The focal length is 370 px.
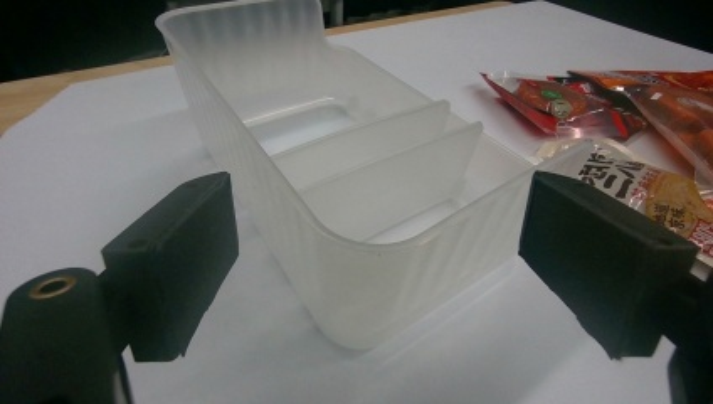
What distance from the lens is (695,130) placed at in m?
0.286

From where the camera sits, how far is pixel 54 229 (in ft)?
0.713

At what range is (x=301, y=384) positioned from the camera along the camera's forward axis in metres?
0.160

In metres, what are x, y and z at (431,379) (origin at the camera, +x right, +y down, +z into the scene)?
(0.034, 0.080, 0.163)

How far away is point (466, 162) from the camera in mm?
228

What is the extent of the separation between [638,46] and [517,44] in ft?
0.568

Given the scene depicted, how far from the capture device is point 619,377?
168mm

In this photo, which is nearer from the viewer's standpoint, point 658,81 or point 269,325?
point 269,325

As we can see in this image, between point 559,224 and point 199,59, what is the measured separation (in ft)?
0.839

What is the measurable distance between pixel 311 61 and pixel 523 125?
19.6 cm

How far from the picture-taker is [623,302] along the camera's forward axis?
0.069 metres

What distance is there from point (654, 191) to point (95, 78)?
0.499 m

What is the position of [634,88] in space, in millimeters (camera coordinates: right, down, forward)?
(263, -106, 339)

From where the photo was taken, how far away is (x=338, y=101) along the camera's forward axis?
0.332 metres

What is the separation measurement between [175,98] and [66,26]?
6.117 ft

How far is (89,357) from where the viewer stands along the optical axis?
4.7 centimetres

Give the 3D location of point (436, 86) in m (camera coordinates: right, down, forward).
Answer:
(0.084, -0.118, 0.374)

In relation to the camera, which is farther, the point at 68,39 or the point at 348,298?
the point at 68,39

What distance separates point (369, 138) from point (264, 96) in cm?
13.6

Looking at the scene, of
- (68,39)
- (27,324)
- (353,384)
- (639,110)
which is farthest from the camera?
(68,39)

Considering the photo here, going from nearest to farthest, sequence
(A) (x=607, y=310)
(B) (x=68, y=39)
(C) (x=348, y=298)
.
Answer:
(A) (x=607, y=310)
(C) (x=348, y=298)
(B) (x=68, y=39)

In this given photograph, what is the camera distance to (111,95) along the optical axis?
335mm

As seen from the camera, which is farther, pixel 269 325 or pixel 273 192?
pixel 269 325
